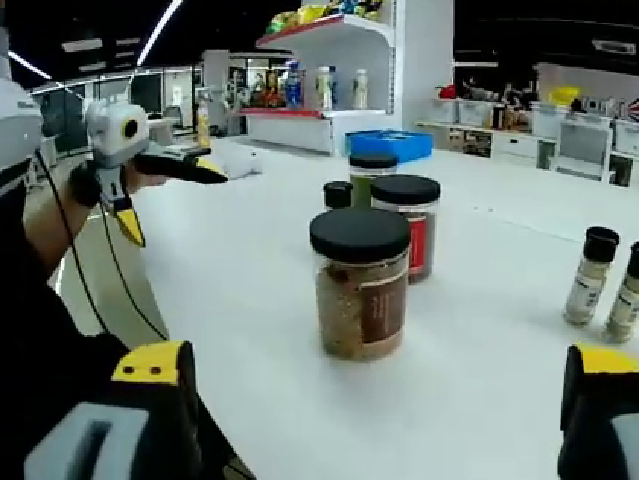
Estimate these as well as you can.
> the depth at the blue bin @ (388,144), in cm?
Somewhere near 99.3 cm.
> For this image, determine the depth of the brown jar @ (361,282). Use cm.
Somewhere near 24.6 cm.
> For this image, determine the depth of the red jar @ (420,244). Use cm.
36.5 cm or so.
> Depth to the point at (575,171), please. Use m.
Its depth is about 1.742 m.
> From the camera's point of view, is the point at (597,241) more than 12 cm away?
yes
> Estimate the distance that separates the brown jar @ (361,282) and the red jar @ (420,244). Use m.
roughly 0.149 m
